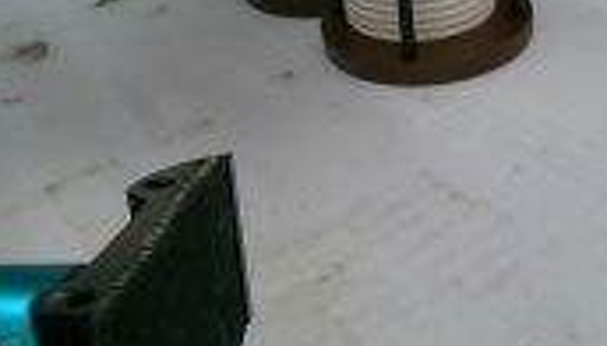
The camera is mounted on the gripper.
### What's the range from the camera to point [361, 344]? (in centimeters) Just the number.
23.6

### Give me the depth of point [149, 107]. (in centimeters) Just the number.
38.6

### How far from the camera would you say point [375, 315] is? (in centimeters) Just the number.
24.4

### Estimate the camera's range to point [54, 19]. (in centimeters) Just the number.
49.5

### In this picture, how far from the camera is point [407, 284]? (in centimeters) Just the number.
25.3

